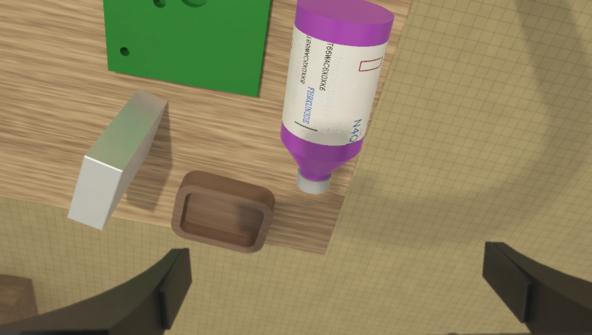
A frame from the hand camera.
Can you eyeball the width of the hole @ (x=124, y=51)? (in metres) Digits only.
0.008
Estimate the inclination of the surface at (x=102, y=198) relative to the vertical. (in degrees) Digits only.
90
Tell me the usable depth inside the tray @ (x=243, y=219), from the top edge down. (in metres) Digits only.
0.016
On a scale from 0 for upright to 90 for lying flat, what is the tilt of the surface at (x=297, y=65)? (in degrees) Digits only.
33
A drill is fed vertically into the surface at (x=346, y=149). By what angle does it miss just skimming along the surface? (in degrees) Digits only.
58
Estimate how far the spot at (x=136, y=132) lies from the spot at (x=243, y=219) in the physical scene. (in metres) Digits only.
0.158
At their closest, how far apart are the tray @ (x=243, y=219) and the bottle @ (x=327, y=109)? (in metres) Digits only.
0.047
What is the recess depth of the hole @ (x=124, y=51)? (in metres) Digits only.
0.010
